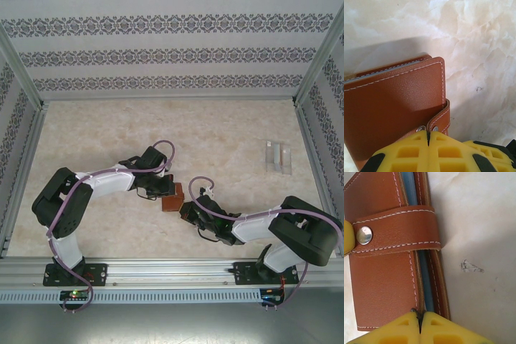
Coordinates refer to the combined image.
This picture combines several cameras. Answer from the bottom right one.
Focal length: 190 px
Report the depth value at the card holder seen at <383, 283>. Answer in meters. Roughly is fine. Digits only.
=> 0.11
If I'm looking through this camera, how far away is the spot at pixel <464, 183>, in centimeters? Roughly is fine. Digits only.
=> 9
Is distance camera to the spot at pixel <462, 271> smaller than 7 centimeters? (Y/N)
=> N
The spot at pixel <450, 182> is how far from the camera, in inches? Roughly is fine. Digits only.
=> 4
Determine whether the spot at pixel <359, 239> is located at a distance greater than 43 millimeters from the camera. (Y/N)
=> Y
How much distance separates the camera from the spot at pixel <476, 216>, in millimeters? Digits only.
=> 88
